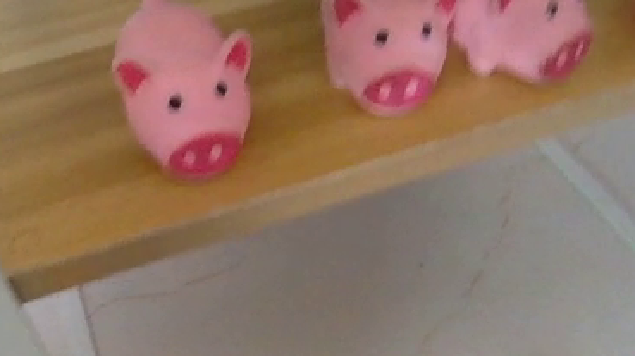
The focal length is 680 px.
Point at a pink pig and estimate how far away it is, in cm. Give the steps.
Location: (181, 73)
Edges: (112, 66), (248, 114)
Size in the image = sqrt((248 - 112)**2 + (114 - 66)**2) = 144 px
Actual size ~ 3.4 cm
Depth = focal length * actual size / size in the image = 680 * 3.4 / 144 = 16.1 cm
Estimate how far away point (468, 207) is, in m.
0.365
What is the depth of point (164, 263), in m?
0.355
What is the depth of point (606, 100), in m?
0.179
